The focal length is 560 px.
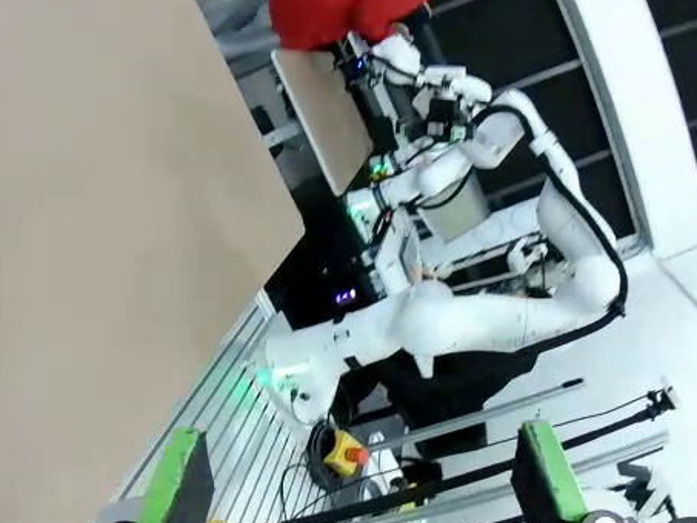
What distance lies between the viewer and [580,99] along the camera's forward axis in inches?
180.40

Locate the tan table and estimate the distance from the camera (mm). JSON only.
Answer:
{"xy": [16, 211], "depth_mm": 481}

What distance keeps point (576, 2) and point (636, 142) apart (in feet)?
4.312

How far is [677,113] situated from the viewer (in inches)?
162.91

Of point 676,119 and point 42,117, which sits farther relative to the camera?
point 676,119

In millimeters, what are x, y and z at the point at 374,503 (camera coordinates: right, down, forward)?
(41, 392, 846)

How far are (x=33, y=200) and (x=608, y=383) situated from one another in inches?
156.41

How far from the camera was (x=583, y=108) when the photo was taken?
4609 millimetres

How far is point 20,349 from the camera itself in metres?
0.433

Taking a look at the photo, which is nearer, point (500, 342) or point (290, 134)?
point (500, 342)

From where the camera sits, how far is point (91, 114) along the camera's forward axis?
0.648 metres

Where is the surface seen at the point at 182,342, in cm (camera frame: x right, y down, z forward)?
(-20.9, 10.0, 67.6)

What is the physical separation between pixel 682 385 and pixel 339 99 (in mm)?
2837

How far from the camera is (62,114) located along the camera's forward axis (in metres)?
0.591

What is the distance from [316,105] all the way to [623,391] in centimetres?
288.8

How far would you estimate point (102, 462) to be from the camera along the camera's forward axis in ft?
1.555

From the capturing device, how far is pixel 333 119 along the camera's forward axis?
7.761 feet

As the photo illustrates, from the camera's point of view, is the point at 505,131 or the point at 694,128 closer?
the point at 505,131
